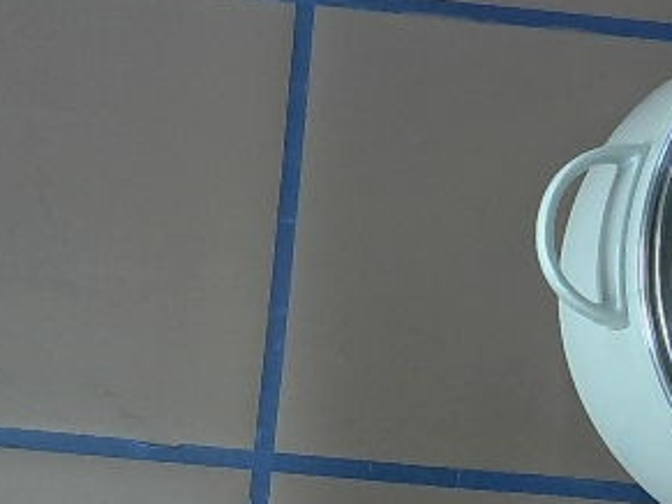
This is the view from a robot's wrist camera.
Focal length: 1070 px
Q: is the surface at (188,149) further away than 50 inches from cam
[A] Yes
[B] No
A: B
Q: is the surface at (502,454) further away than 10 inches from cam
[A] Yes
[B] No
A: A
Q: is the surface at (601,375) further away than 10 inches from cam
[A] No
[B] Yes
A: B
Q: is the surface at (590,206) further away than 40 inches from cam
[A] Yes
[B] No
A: B
